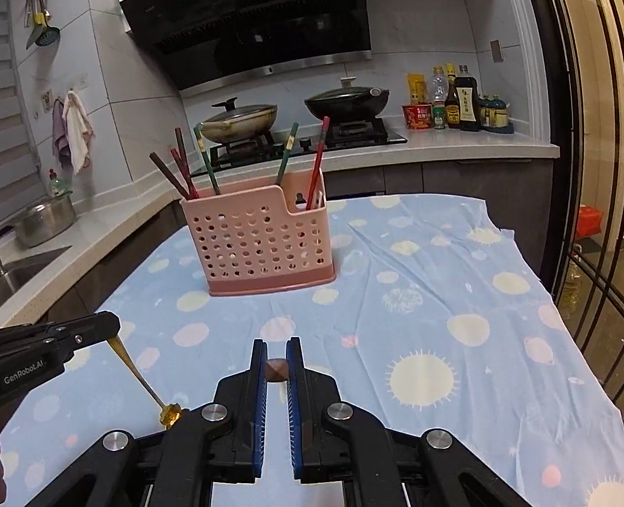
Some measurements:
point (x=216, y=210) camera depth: 38.8 centimetres.
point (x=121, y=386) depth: 29.9 centimetres.
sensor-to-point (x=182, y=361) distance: 33.1 centimetres.
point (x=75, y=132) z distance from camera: 82.8 centimetres.
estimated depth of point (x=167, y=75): 121.6 centimetres.
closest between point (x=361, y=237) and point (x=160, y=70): Point (x=361, y=237).
